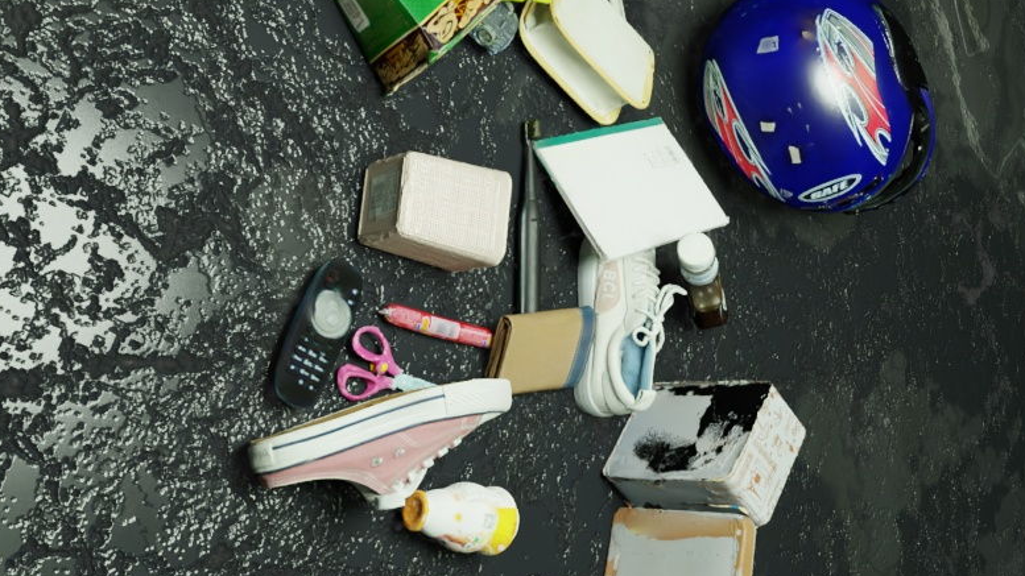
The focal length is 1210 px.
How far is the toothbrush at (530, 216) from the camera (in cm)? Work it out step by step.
Opposite edges: (529, 120), (528, 313)
Physical size across the view ≈ 19.5 cm
Apparent size = √((529 − 528)² + (313 − 120)²) = 193 px
Distance from the camera = focal length × physical size / apparent size = 1210 × 19.5 / 193 = 122.3 cm
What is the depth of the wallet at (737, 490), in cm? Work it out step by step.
Opposite edges: (751, 454), (751, 521)
Physical size across the view ≈ 7.7 cm
Apparent size = 521 − 454 = 67 px
Distance from the camera = focal length × physical size / apparent size = 1210 × 7.7 / 67 = 139.1 cm
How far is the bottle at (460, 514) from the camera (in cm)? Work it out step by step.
Opposite edges: (403, 506), (518, 526)
Physical size across the view ≈ 10.7 cm
Apparent size = √((518 − 403)² + (526 − 506)²) = 117 px
Distance from the camera = focal length × physical size / apparent size = 1210 × 10.7 / 117 = 110.7 cm
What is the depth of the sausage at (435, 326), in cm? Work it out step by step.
Opposite edges: (377, 311), (491, 340)
Physical size across the view ≈ 11.1 cm
Apparent size = √((491 − 377)² + (340 − 311)²) = 118 px
Distance from the camera = focal length × physical size / apparent size = 1210 × 11.1 / 118 = 113.8 cm
